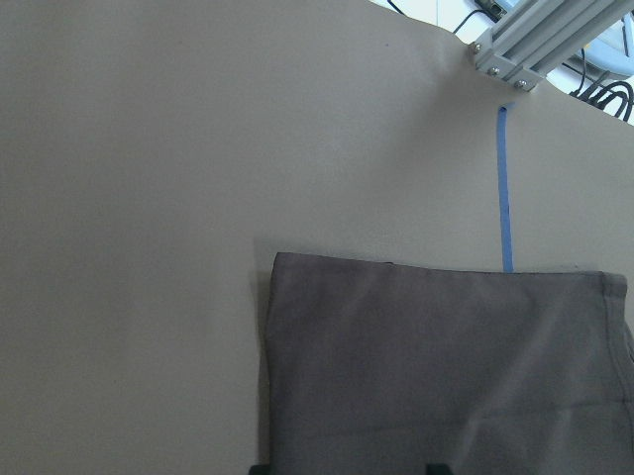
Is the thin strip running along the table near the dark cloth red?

No, the thin strip on the table is blue.

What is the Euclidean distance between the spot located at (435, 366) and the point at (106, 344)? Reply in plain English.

Close to 8.0 inches.

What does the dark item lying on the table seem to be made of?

It seems to be made of soft fabric.

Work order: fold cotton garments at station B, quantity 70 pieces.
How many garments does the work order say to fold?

The work order says to fold 70 pieces.

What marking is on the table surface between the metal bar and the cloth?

A straight blue line

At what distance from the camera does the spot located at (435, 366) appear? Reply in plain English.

The camera is 12.2 inches from the spot located at (435, 366).

